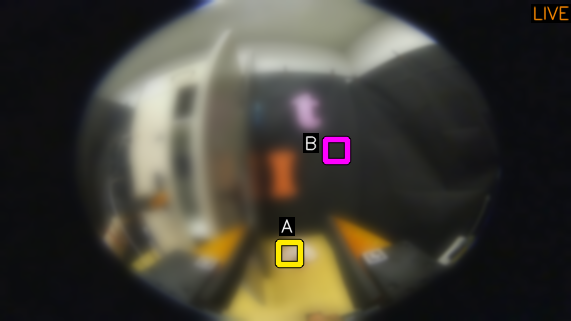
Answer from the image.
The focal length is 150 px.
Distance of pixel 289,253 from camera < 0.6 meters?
Yes.
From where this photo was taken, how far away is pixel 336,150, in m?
0.396 meters.
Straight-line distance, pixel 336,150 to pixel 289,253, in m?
0.329 meters.
